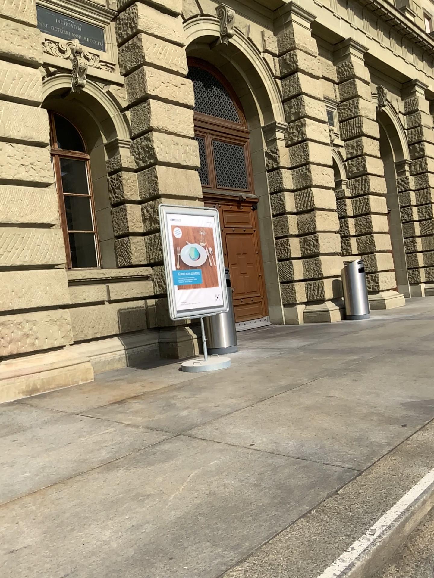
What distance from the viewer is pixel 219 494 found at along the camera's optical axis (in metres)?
2.31

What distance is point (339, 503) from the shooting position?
6.86 ft

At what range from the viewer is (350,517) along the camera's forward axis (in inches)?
77.4

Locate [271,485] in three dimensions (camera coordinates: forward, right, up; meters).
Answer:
(2.34, 0.27, -0.98)

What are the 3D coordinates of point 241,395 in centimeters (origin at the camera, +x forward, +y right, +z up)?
(417, 22, -97)

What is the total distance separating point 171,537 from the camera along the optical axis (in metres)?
1.97

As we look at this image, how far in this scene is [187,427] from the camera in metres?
3.41

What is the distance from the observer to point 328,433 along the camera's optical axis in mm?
3018

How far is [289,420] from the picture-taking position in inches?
132

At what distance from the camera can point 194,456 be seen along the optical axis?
284 cm

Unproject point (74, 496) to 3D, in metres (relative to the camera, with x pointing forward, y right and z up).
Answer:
(2.46, -0.72, -1.09)

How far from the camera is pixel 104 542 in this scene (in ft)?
6.51

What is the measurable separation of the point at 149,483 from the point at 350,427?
1345 mm

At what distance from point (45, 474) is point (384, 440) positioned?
1.98 meters
